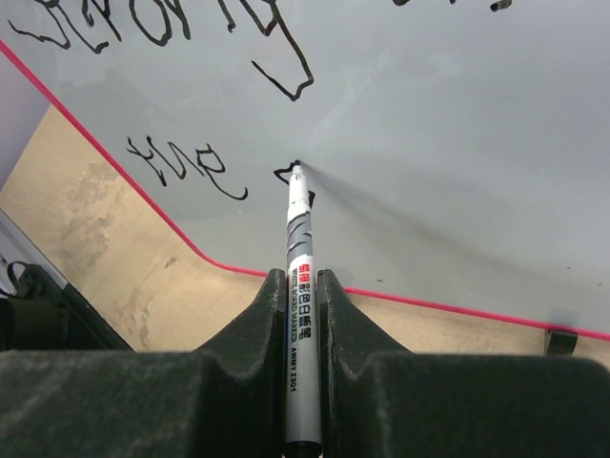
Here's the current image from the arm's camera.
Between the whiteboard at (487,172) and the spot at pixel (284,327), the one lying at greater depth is the whiteboard at (487,172).
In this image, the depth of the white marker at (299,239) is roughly 0.154 m.
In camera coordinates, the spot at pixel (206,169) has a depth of 0.234 m.
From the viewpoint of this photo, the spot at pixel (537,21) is 0.113 m away.
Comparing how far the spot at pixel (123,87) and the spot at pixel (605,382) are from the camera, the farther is the spot at pixel (123,87).
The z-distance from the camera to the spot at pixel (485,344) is 0.275 m.
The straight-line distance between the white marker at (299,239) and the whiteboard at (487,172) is 0.080 m.
